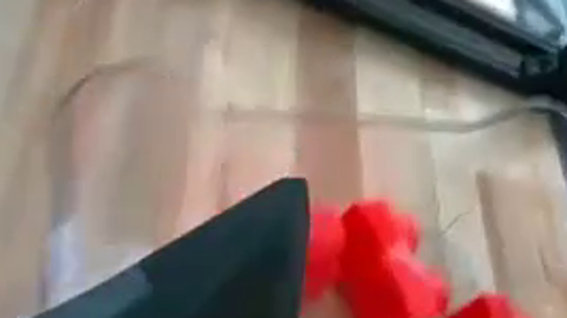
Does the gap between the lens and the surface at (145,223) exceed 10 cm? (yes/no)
Yes.
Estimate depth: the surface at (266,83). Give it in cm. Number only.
40
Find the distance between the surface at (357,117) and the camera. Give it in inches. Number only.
17
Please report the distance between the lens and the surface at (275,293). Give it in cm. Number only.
9
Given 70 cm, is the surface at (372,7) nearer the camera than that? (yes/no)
Yes.
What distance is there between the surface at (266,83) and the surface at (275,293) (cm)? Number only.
32
